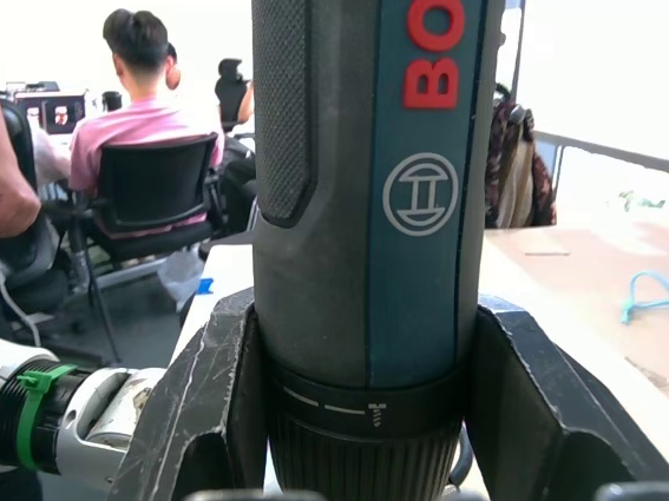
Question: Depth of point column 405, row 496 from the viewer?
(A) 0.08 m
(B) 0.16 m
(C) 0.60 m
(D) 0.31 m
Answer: A

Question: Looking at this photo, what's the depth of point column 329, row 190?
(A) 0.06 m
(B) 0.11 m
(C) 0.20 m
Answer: A

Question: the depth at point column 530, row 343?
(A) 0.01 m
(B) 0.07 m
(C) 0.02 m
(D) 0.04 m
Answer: B

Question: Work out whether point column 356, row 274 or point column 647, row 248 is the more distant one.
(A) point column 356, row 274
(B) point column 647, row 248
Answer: B

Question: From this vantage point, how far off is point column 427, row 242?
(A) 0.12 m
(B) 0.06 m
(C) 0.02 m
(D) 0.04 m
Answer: B

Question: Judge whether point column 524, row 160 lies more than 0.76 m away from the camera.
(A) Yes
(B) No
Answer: A

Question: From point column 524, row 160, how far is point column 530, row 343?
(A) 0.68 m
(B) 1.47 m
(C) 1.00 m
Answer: C

